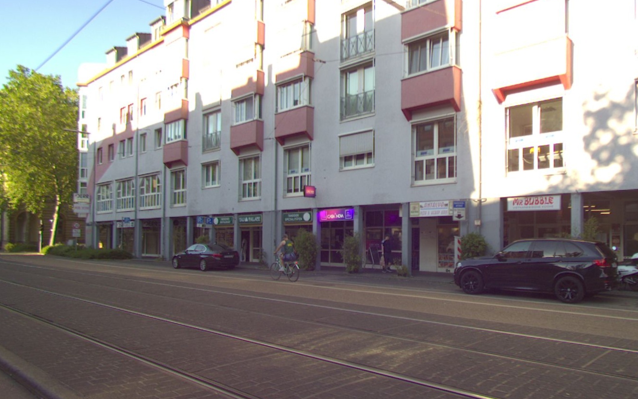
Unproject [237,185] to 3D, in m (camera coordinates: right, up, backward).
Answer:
(-4.72, 0.80, -28.96)

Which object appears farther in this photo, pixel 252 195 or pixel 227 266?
pixel 252 195

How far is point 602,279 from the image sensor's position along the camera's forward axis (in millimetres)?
11712

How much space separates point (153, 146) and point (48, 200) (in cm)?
3056

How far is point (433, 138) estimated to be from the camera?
20669mm

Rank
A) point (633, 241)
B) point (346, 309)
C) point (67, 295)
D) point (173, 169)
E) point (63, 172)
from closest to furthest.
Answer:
point (346, 309) → point (67, 295) → point (633, 241) → point (173, 169) → point (63, 172)

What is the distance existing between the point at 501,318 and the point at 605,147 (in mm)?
6795

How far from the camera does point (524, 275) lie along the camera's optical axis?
13.0 metres

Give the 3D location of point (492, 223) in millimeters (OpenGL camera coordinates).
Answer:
(6307, -844, -16841)

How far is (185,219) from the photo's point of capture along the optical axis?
33248 millimetres

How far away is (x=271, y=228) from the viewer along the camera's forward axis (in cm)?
2636

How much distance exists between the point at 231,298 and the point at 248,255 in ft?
64.6

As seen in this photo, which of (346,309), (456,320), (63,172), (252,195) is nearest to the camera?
(456,320)

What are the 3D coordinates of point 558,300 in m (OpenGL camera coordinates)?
(6.68, -2.72, -12.62)

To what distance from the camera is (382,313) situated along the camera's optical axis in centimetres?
1214

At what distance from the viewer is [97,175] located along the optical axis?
148 feet

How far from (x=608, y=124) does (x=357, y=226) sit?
1095 centimetres

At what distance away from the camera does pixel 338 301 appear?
15861mm

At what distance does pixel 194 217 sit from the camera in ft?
106

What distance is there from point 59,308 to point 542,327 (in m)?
11.9

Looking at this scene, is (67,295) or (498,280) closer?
(498,280)

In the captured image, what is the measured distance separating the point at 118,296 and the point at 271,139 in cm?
1328

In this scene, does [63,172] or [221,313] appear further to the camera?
[63,172]
